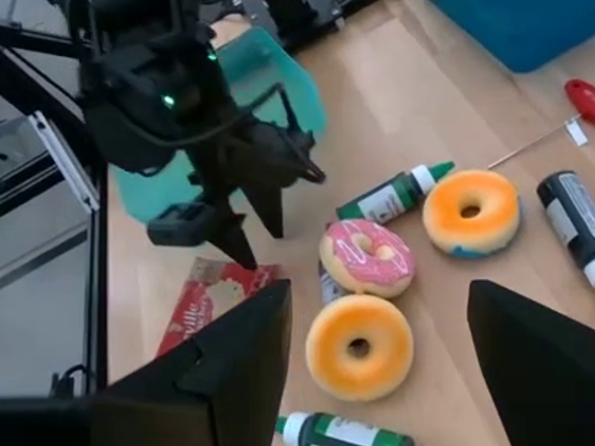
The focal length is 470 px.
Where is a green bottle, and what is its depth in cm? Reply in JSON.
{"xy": [394, 196], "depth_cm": 43.7}
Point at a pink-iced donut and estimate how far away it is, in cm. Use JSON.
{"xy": [365, 253], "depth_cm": 38.1}
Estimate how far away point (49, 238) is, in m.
2.080
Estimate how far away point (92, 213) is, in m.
0.641
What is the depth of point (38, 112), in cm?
63.1
